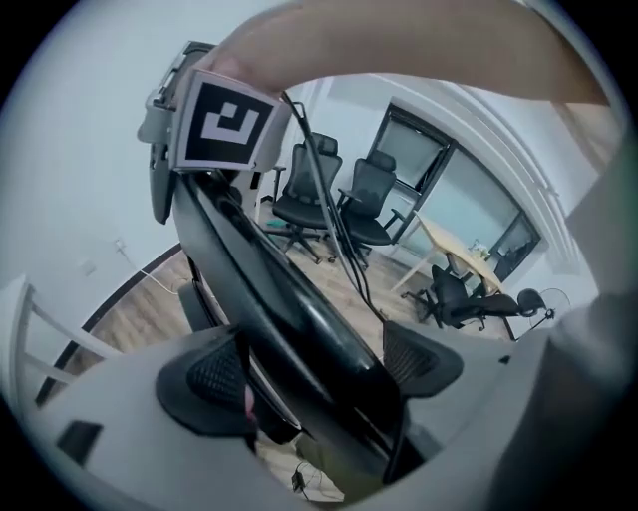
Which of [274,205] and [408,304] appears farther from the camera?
[408,304]

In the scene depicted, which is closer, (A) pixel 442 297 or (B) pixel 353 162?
(A) pixel 442 297

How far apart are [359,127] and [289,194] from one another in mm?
1101

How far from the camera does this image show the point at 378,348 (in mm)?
1042

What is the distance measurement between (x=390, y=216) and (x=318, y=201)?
46.90 inches

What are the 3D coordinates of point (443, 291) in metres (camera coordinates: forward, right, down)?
(1.094, 1.130, 0.354)

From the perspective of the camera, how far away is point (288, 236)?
1.559 meters

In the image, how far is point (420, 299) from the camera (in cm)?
143.9

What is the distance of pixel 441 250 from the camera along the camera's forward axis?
1.111 metres

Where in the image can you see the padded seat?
(290, 309)

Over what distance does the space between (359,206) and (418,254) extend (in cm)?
142.1

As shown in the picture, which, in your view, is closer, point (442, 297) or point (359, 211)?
point (442, 297)

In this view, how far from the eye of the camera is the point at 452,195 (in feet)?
5.354

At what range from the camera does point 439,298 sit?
1101 mm

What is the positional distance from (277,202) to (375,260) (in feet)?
4.624

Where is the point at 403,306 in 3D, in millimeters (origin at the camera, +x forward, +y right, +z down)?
(1455, 936, 594)

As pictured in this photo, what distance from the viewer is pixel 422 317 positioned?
1.416 metres

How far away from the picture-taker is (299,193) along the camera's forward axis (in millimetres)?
1478
